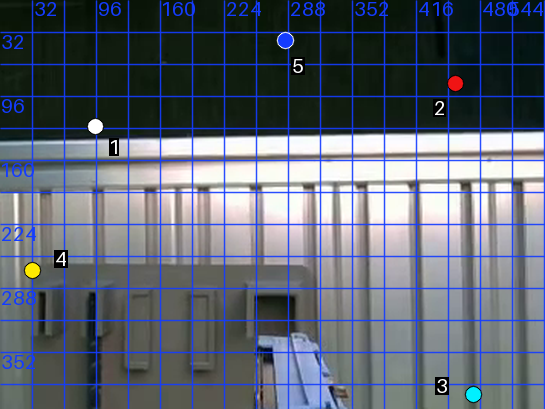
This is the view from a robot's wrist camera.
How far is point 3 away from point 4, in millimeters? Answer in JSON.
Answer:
{"value_mm": 345}
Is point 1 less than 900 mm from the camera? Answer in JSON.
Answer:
{"value": false}
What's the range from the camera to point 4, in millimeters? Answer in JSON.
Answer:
{"value_mm": 448}
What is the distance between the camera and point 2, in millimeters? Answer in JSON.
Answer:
{"value_mm": 1301}
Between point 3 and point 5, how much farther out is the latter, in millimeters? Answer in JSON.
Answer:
{"value_mm": 832}
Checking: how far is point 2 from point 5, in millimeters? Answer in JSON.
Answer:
{"value_mm": 371}
